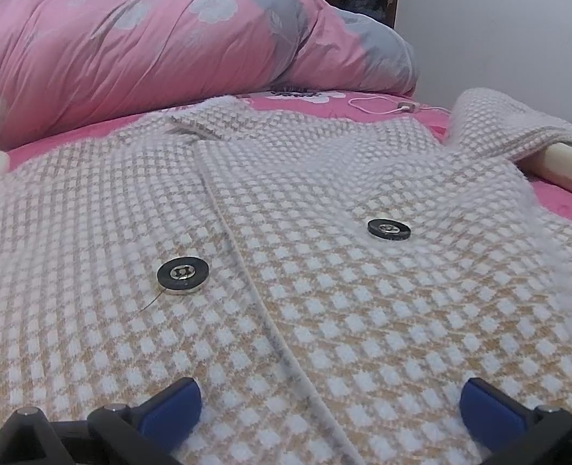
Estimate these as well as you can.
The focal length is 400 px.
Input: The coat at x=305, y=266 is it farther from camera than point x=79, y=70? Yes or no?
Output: no
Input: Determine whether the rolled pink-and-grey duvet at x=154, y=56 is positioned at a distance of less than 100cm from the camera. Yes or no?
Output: yes
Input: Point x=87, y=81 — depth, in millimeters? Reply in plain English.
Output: The depth of point x=87, y=81 is 552mm.
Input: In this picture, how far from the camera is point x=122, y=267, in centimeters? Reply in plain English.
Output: Measured from the camera, point x=122, y=267 is 22cm away.
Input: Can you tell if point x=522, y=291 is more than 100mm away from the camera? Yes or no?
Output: yes
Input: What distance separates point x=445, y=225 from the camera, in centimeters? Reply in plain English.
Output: Point x=445, y=225 has a depth from the camera of 26cm.
